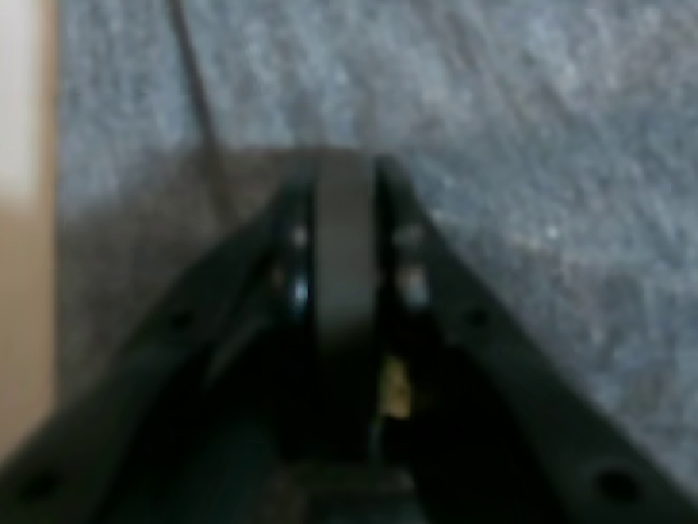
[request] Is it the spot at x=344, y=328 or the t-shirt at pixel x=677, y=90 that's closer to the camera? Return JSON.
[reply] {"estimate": "spot at x=344, y=328"}
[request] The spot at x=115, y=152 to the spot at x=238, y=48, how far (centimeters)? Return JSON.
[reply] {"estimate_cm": 2.9}
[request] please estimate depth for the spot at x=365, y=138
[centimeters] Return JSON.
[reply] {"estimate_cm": 12.8}
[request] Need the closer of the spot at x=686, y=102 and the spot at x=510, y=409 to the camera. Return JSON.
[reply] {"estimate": "spot at x=510, y=409"}
